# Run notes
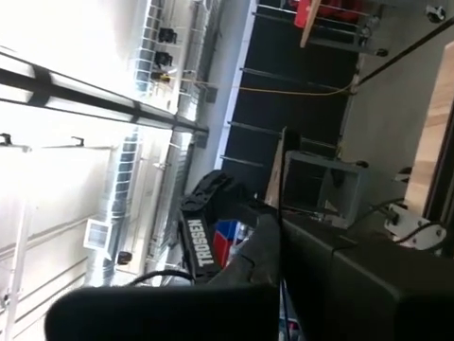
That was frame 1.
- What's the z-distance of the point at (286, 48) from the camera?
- I'd say 4.21 m.
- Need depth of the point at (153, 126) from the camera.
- Roughly 3.38 m from the viewpoint.
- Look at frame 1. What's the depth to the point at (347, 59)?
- The camera is 4.08 m from the point at (347, 59).
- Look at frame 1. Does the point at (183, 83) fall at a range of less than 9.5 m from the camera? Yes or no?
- yes
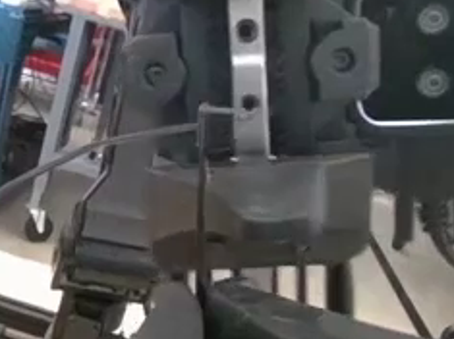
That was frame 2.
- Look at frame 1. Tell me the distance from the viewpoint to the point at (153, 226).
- Somewhere near 4.63 m.
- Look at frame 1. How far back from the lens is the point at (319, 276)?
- Roughly 0.06 m from the viewpoint.
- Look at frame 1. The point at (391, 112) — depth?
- It's about 2.77 m away.
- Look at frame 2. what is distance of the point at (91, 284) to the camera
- About 0.48 m.
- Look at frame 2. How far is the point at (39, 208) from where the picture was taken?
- Roughly 2.47 m from the viewpoint.
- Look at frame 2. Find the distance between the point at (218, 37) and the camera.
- 0.19 m, roughly.
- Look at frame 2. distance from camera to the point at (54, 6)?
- About 2.39 m.
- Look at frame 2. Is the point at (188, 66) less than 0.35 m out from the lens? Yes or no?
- yes
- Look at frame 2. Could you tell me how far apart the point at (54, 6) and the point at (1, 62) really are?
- Around 0.32 m.
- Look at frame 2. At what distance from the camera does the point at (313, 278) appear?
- Its depth is about 0.20 m.
